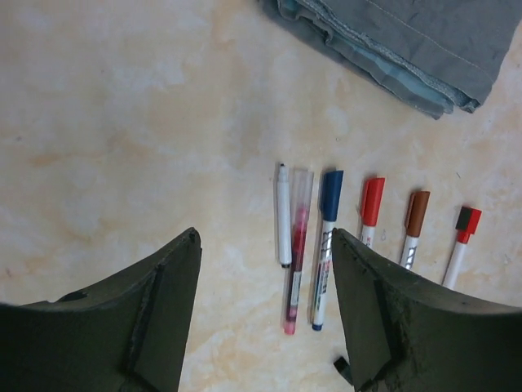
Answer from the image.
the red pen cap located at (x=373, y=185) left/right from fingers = right 0.09m
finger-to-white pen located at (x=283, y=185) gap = 0.11m
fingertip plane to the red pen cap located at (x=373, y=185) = 0.09m
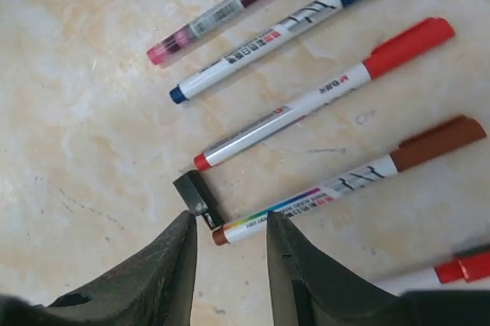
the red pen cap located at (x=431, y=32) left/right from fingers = right 0.09m
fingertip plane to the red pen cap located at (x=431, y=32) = 0.09m
